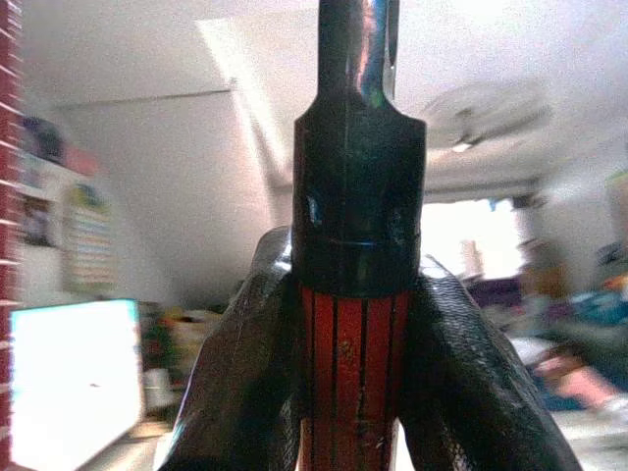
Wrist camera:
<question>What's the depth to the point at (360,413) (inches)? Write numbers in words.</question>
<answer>Three inches.</answer>
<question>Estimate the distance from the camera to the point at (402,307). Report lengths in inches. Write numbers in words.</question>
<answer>Three inches.</answer>
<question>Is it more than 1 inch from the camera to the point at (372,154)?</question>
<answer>Yes.</answer>
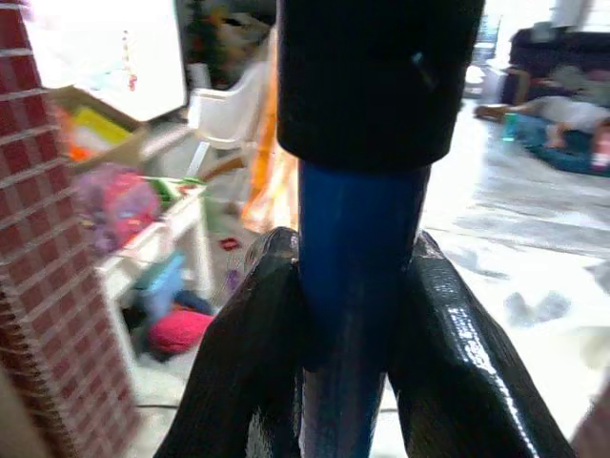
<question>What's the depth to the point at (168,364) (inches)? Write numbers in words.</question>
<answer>Forty-one inches.</answer>
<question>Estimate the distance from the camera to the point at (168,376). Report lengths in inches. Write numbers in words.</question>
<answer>Forty inches.</answer>
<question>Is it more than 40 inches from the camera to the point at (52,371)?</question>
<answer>No.</answer>
